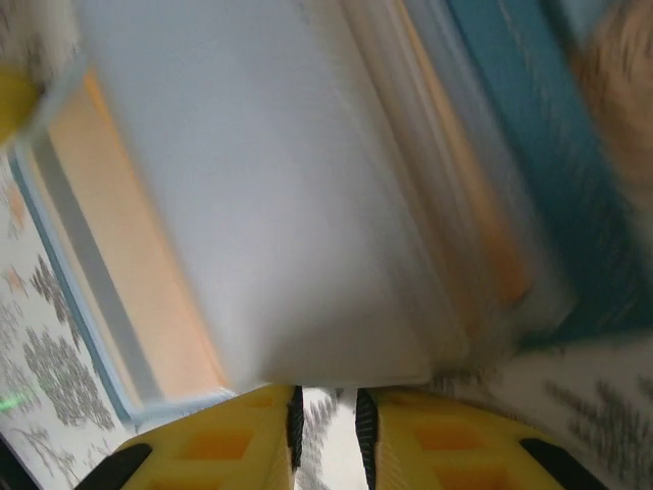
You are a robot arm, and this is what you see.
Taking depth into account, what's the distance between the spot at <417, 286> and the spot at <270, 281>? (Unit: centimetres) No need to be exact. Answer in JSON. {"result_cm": 3}
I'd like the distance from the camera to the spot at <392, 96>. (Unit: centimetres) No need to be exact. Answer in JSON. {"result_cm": 7}
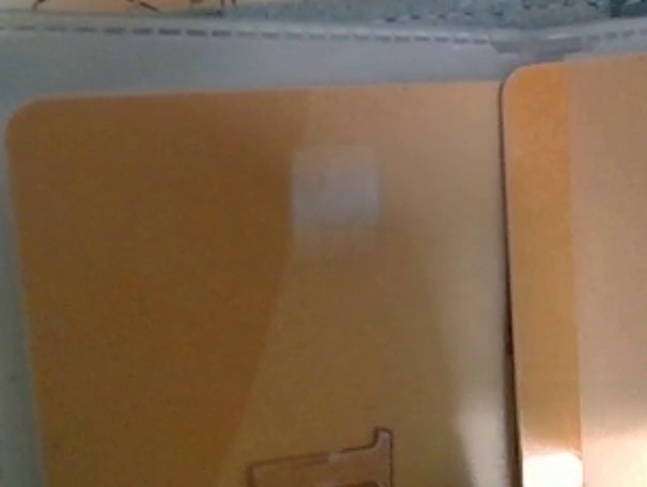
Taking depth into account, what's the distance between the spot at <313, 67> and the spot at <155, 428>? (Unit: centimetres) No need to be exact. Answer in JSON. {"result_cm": 4}
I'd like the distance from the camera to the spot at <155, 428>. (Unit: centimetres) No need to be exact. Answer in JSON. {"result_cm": 8}
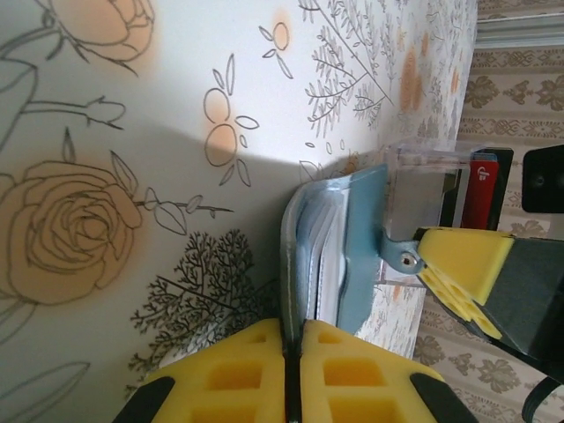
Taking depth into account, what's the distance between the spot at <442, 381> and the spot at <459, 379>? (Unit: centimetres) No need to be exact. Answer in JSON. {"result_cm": 77}
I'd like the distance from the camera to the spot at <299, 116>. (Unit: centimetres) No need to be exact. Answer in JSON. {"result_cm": 12}
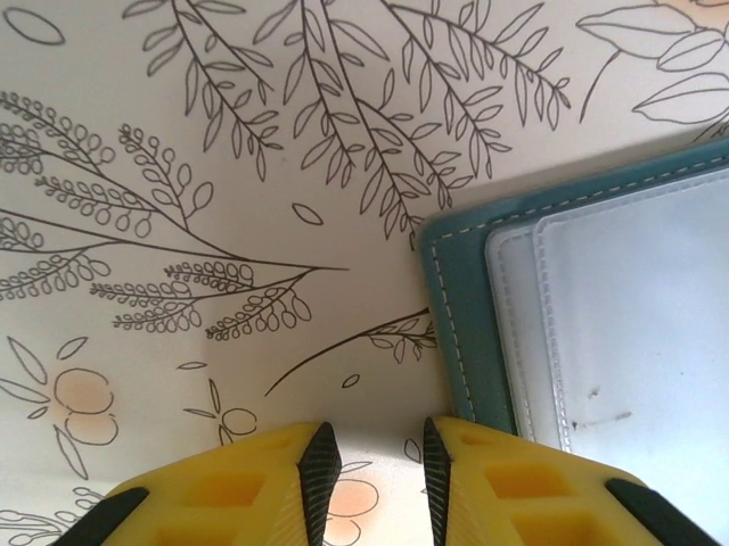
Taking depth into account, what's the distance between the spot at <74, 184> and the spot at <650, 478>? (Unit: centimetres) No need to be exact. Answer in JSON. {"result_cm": 13}
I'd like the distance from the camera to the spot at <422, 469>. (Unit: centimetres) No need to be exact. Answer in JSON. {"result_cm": 10}
